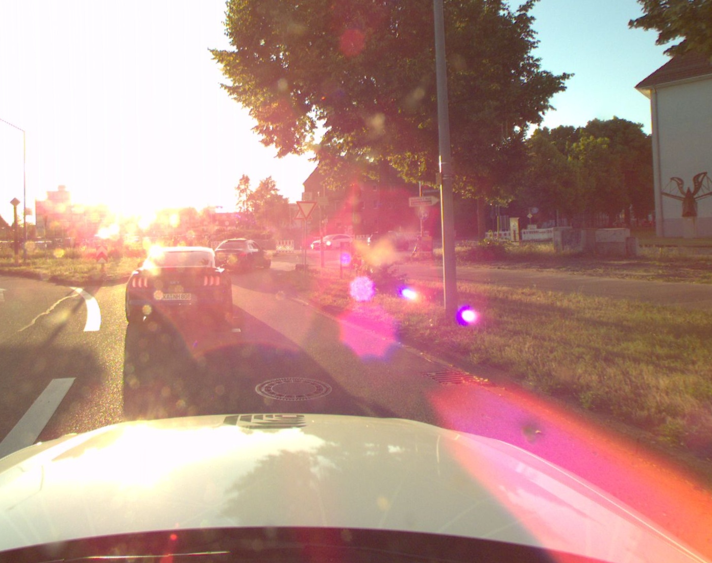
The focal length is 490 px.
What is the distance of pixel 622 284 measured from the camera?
13.2 meters

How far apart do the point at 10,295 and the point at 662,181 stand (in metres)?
44.5

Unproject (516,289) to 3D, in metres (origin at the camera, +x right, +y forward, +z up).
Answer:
(3.41, 12.14, -0.12)

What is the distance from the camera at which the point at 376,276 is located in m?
13.5

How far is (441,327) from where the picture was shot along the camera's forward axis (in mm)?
7586

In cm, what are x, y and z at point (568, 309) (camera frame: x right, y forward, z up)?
(341, 933, -41)

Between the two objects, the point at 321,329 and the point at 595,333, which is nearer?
the point at 595,333

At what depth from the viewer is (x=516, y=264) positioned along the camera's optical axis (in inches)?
788

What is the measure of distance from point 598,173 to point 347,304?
239 ft

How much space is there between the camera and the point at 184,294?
7.80 meters

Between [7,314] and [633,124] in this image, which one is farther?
[633,124]

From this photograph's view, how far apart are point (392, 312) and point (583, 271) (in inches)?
408

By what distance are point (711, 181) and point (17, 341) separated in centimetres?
4574

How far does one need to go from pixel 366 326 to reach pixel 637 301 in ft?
16.2

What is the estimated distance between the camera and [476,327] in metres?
7.61

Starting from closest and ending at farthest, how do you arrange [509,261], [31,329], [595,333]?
[595,333]
[31,329]
[509,261]

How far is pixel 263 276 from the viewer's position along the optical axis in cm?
1901

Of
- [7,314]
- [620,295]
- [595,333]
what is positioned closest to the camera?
[595,333]

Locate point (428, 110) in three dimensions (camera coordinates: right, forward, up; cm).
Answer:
(137, 1010, 339)

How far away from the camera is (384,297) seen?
11.5 meters

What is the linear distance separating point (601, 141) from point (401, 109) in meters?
70.2

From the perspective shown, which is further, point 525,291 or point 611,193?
point 611,193

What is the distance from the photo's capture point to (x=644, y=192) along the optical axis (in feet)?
277
